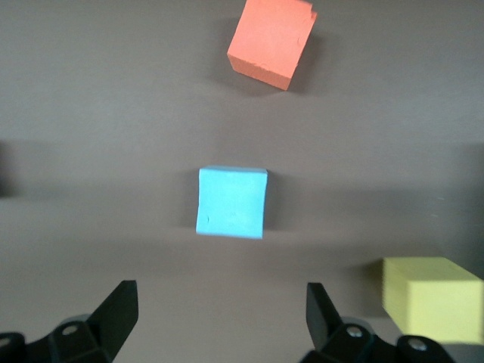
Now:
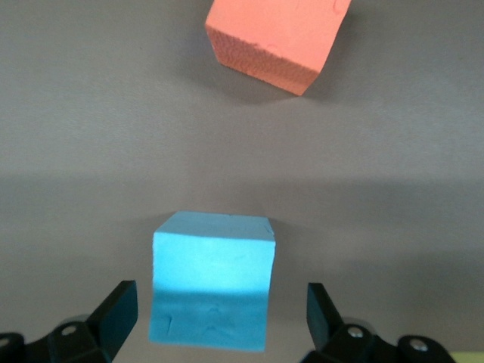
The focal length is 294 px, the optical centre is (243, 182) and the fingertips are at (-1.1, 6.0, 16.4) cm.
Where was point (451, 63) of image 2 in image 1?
[383, 67]
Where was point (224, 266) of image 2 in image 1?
[238, 189]
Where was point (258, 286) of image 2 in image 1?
[257, 201]
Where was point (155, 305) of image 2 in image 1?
[199, 211]
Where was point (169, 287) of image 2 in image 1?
[208, 201]
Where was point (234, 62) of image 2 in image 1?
[243, 71]
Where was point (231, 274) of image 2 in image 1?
[242, 194]
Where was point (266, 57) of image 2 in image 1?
[261, 70]
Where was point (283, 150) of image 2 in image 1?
[276, 125]
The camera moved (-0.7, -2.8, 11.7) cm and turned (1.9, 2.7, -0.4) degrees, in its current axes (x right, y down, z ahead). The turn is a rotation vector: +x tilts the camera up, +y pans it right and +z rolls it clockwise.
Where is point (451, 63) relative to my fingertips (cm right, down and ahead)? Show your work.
Match in image 1: (383, 67)
Lens distortion: small
With the camera's turn undone = (383, 67) rotated by (-1.9, -2.7, 0.4) degrees = (366, 81)
Disparity in x = 366 - 451 = -85 px
Pixels from centre = 366 - 243 = 123 px
Depth = (focal length × move right - pixels from centre × move ahead) / disparity = (294 × (-0.7) - 123 × 11.7) / (-85) = (-205.8 - 1439.1) / (-85) = -1644.9 / (-85) = 19.4 cm
Right of the camera ≈ 13.9 cm
Down from the camera ≈ -8.0 cm
From the fingertips = (right, down, depth) - fingertips = (13.9, -8.0, 19.4) - (-1.1, 6.0, 16.4) = (15.0, -14.0, 3.0) cm
Between the fingers? no
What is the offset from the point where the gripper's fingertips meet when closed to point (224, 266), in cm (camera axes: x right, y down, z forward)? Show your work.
Match in image 1: (238, 189)
Lens distortion: small
With the camera's turn undone = (238, 189) rotated by (-1.9, -2.7, 0.4) degrees = (224, 199)
Disparity in y = 199 - 266 = -67 px
Pixels from centre = 199 - 182 = 17 px
Depth = (focal length × move down - pixels from centre × move ahead) / disparity = (294 × (-2.8) - 17 × 11.7) / (-67) = (-823.2 - 198.9) / (-67) = -1022.1 / (-67) = 15.3 cm
Right of the camera = (x - centre x) × depth / focal length = (224 - 243) × 15.3 / 294 = -1.0 cm
Down from the camera = (y - centre y) × depth / focal length = (266 - 182) × 15.3 / 294 = 4.4 cm
From the fingertips = (right, down, depth) - fingertips = (-1.0, 4.4, 15.3) - (-1.1, 6.0, 16.4) = (0.1, -1.6, -1.1) cm
Between the fingers? maybe
